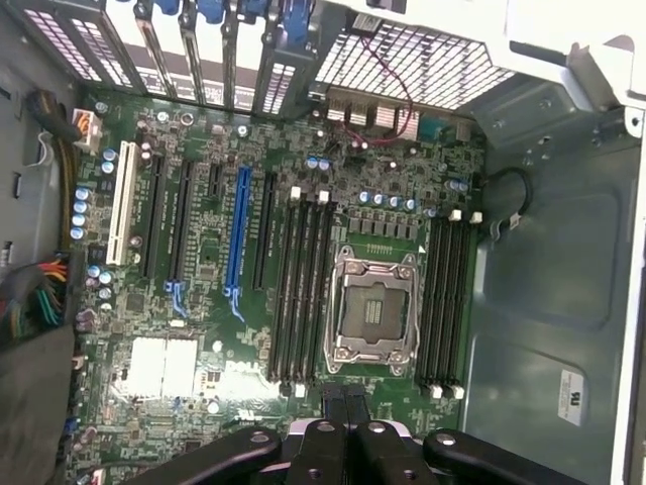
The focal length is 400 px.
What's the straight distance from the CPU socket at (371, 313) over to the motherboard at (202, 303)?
13.4 cm.
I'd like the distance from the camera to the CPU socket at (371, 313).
32.6 cm.
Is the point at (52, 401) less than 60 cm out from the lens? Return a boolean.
True
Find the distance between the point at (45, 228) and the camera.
25.7 cm.
